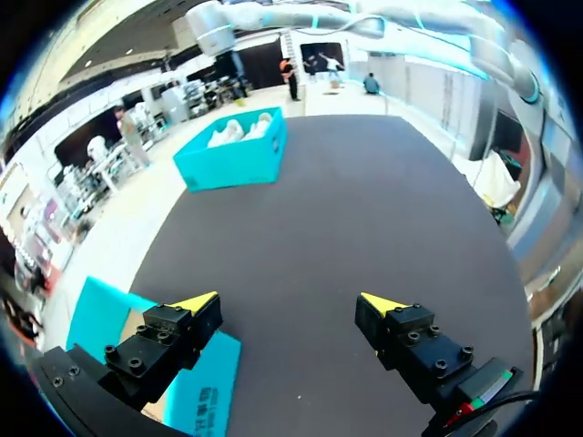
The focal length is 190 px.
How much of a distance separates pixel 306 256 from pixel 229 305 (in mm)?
166

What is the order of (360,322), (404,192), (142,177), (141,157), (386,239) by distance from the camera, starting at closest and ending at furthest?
1. (360,322)
2. (386,239)
3. (404,192)
4. (142,177)
5. (141,157)

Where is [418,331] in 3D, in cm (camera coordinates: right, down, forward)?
(5.4, 4.6, 5.8)

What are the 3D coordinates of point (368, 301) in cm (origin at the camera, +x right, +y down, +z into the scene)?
(4.3, 4.3, 9.2)

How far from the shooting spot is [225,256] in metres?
0.38

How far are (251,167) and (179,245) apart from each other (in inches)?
10.88

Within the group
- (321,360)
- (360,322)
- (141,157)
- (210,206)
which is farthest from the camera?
(141,157)

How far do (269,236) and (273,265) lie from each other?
0.07 meters

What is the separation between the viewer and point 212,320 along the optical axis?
3.68 inches

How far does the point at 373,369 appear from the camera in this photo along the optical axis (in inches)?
7.72

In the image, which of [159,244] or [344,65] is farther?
[344,65]

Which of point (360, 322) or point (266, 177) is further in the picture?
point (266, 177)

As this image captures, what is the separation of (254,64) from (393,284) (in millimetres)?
7944

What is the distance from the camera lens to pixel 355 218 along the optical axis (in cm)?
39.5

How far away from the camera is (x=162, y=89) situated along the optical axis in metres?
4.79

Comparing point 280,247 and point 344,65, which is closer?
point 280,247

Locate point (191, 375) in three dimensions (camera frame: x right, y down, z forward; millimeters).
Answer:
(-98, 153, 129)

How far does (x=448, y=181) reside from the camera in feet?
1.43

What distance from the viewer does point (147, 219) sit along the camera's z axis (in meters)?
1.89

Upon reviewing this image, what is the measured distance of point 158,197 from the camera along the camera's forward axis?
221.6cm

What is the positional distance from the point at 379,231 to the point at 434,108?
4.32m

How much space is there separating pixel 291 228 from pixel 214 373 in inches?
12.03

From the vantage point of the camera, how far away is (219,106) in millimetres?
5583
